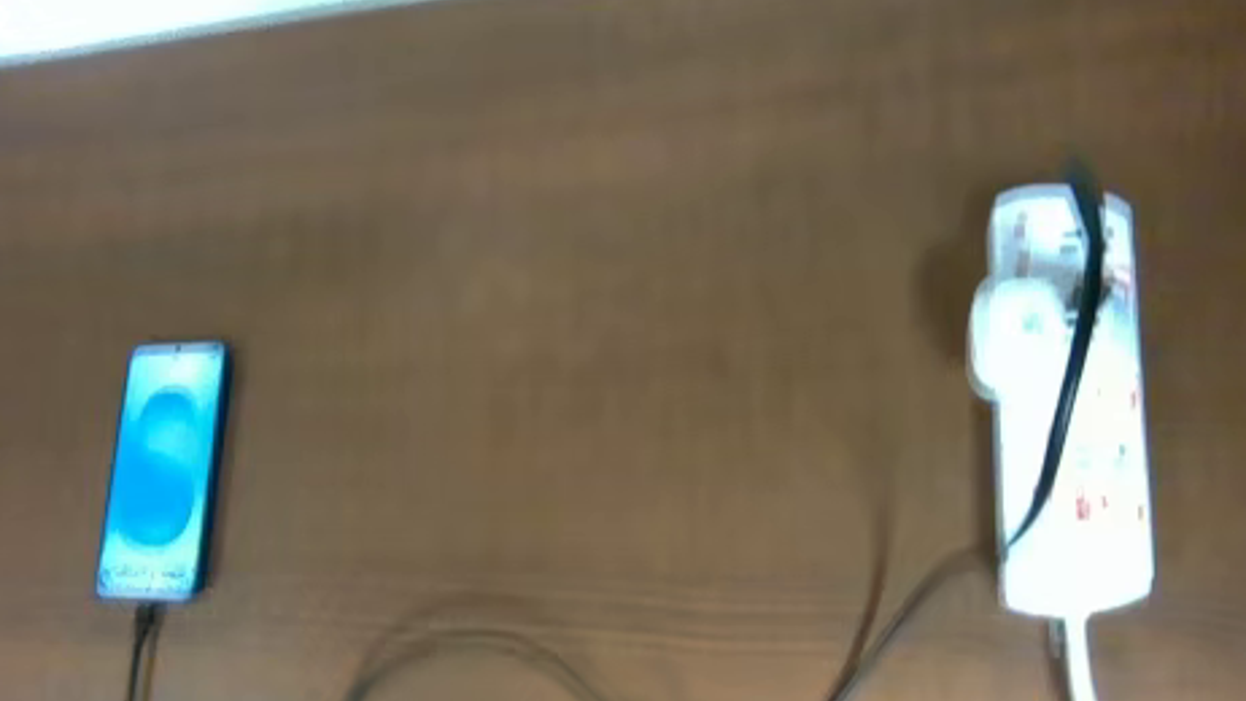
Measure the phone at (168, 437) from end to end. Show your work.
Real size ≈ 16.3 cm
Opposite edges: (148, 600), (180, 343)
Size in pixels = √((180 − 148)² + (600 − 343)²) = 259 px
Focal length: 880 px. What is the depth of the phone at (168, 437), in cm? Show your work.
Distance = focal length × real size / size in pixels = 880 × 16.3 / 259 = 55.4 cm
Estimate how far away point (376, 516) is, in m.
0.518
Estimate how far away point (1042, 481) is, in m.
0.417
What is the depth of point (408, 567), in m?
0.507
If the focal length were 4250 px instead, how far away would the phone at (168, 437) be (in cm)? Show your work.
Distance = focal length × real size / size in pixels = 4250 × 16.3 / 259 = 267.5 cm
